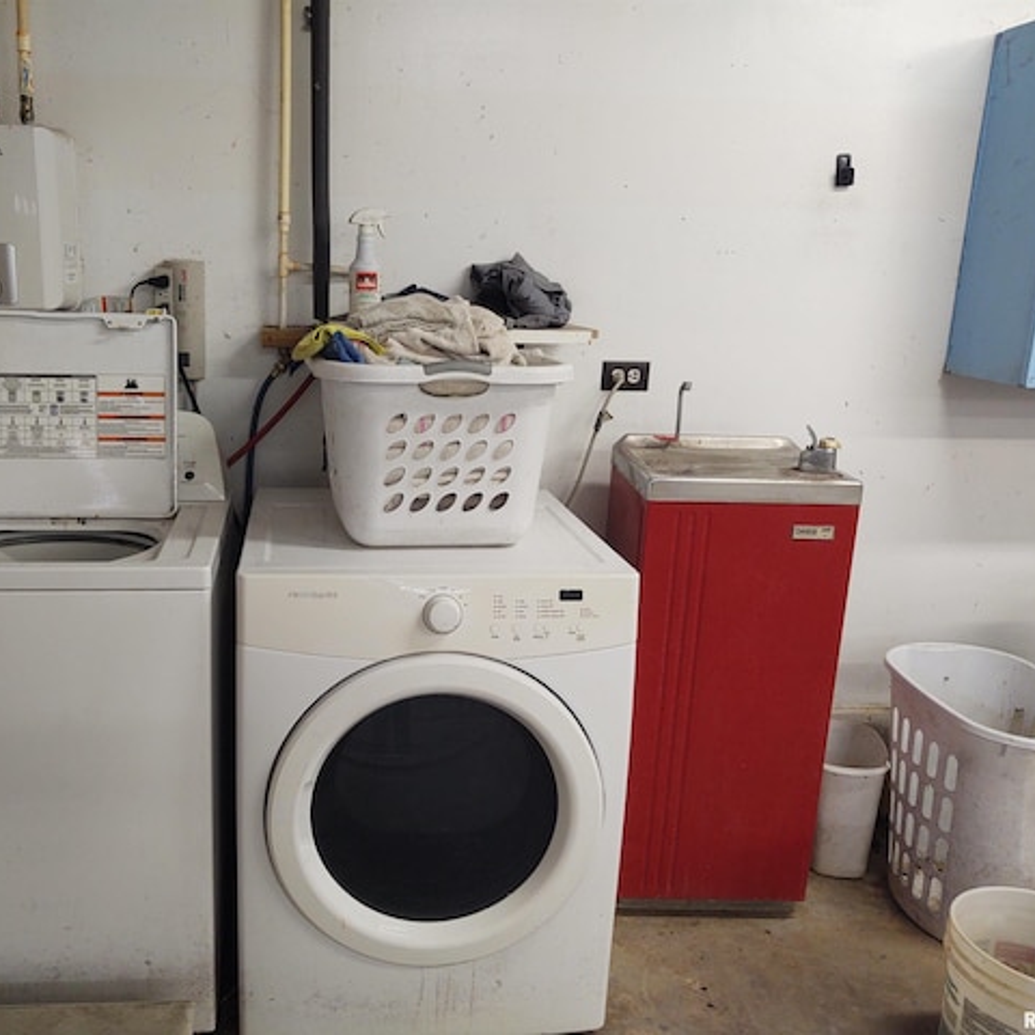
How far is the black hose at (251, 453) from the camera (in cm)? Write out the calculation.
Edge pixels: (277, 363), (241, 519)
Real span ~ 35.1 cm
Span in pixels = sqrt((277 - 241)**2 + (519 - 363)**2) = 160 px
Focal length ~ 970 px
Depth = focal length * real span / span in pixels = 970 * 35.1 / 160 = 212.8 cm
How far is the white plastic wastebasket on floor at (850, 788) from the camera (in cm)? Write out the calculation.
Edge pixels: (864, 720), (836, 879)
Real span ~ 36.5 cm
Span in pixels = sqrt((864 - 836)**2 + (879 - 720)**2) = 161 px
Depth = focal length * real span / span in pixels = 970 * 36.5 / 161 = 219.9 cm
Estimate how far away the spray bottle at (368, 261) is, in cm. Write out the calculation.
Edge pixels: (367, 208), (363, 308)
Real span ~ 20.1 cm
Span in pixels = sqrt((367 - 363)**2 + (308 - 208)**2) = 100 px
Depth = focal length * real span / span in pixels = 970 * 20.1 / 100 = 195.0 cm
